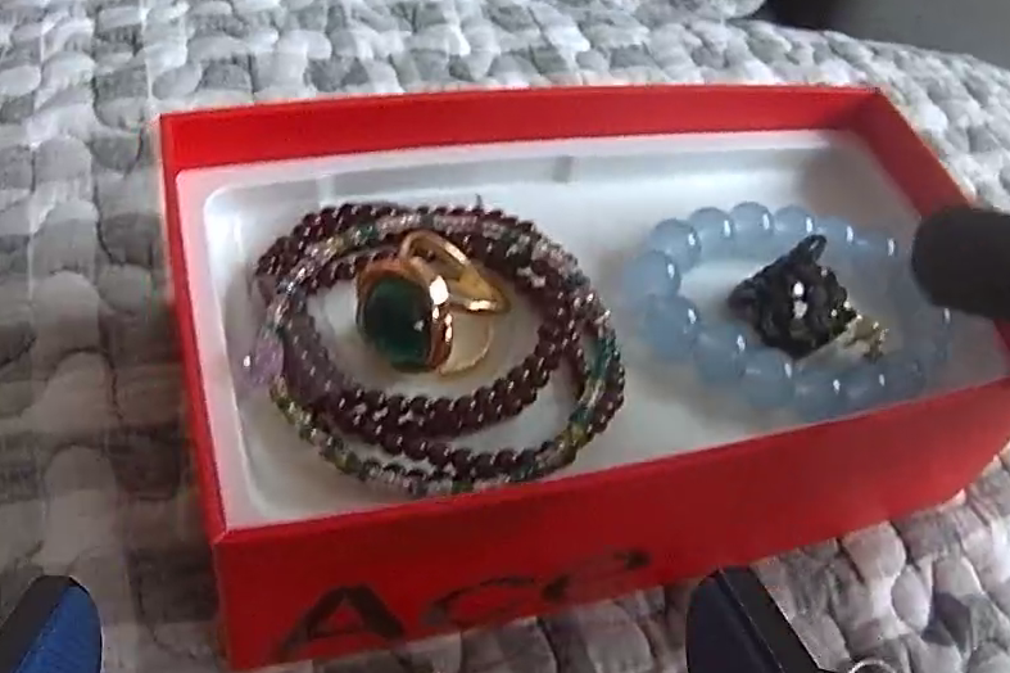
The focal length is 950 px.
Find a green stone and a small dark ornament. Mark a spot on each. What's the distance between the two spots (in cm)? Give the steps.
Green stone: pixel (394, 316), depth ~ 16.6 cm
Small dark ornament: pixel (800, 310), depth ~ 17.7 cm
Gap in the image plane ~ 8.1 cm
Depth gap = 17.7 - 16.6 = 1.1 cm
Distance = sqrt(gap in the image plane**2 + depth gap**2) = sqrt(8.1**2 + 1.1**2) = 8.2 cm
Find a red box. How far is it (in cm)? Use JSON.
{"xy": [401, 570], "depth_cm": 14.5}
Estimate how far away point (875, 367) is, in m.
0.178
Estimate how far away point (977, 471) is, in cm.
19.7
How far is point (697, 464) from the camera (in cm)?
14.2
